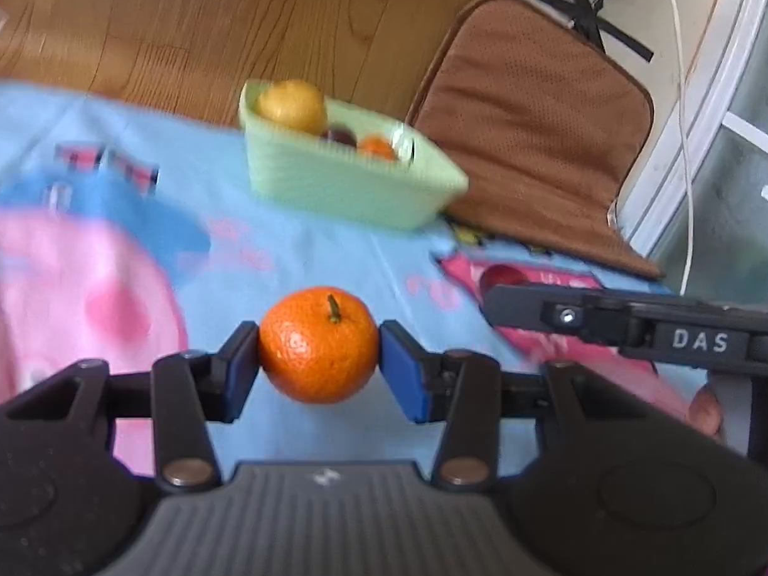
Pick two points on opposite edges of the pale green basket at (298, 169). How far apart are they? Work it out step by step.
True size ≈ 15.8 cm
Edge pixels: (245, 135), (463, 192)
Apparent size = √((463 − 245)² + (192 − 135)²) = 225 px
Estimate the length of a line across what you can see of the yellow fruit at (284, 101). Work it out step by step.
True size ≈ 5.9 cm
Edge pixels: (261, 93), (326, 115)
Apparent size = √((326 − 261)² + (115 − 93)²) = 69 px
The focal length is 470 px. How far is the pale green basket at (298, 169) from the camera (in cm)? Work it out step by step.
Depth = focal length × true size ÷ apparent size = 470 × 15.8 ÷ 225 = 33.0 cm
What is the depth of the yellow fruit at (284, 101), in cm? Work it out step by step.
Depth = focal length × true size ÷ apparent size = 470 × 5.9 ÷ 69 = 40.2 cm
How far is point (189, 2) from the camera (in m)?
0.403
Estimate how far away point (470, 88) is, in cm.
48.7
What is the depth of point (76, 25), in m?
0.391
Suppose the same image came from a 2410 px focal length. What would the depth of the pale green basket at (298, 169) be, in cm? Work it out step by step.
Depth = focal length × true size ÷ apparent size = 2410 × 15.8 ÷ 225 = 169.2 cm
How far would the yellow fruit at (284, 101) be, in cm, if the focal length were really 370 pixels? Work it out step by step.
Depth = focal length × true size ÷ apparent size = 370 × 5.9 ÷ 69 = 31.6 cm
